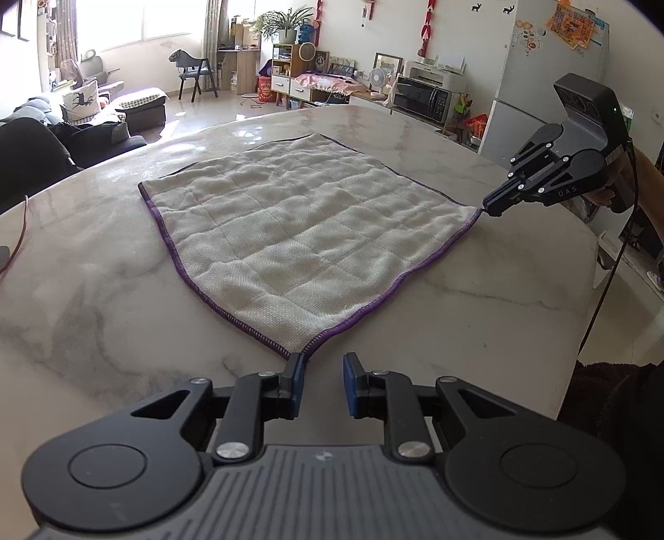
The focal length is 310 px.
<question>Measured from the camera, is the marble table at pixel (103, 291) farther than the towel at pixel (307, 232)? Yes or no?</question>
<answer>No</answer>
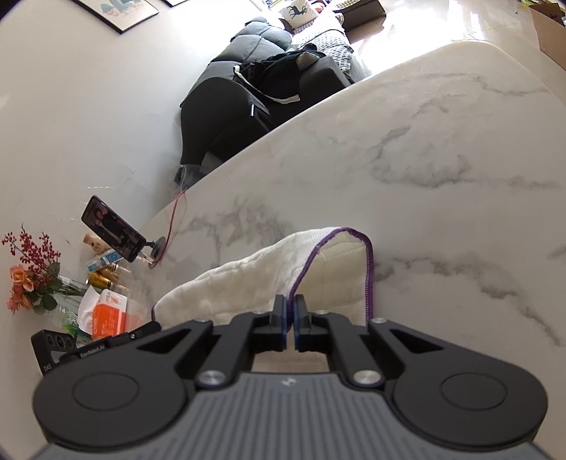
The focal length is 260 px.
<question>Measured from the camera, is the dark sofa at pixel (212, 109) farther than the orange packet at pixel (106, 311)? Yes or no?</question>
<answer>Yes</answer>
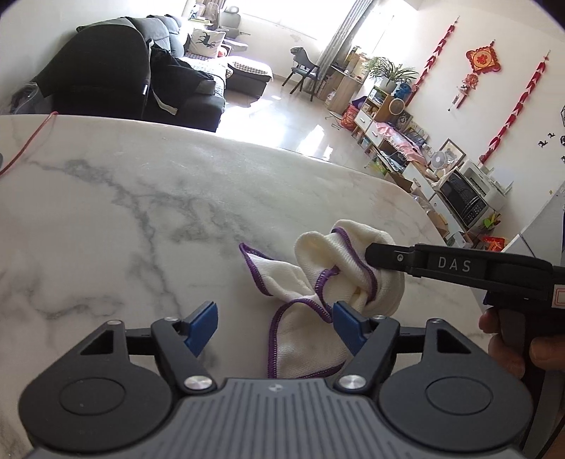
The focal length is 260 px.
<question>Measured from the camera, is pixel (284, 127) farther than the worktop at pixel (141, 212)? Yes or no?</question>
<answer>Yes</answer>
